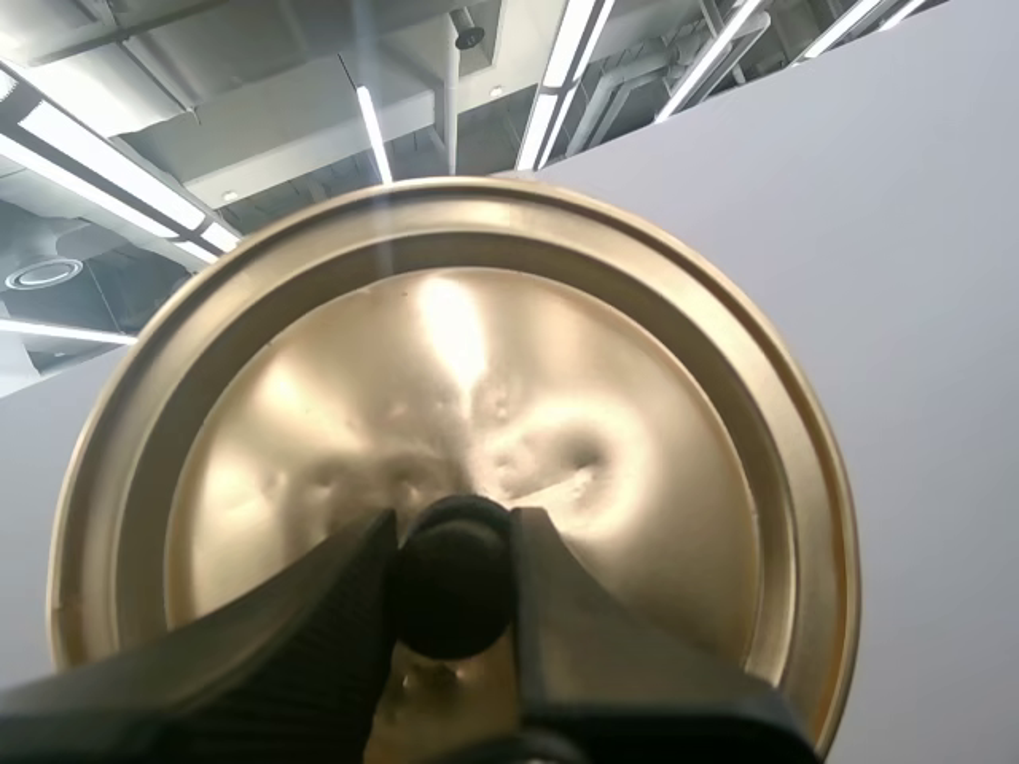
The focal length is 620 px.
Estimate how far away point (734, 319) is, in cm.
14.1
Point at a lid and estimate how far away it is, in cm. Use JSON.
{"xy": [416, 343], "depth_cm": 14.8}
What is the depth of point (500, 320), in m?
0.149
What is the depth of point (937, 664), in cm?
39.9
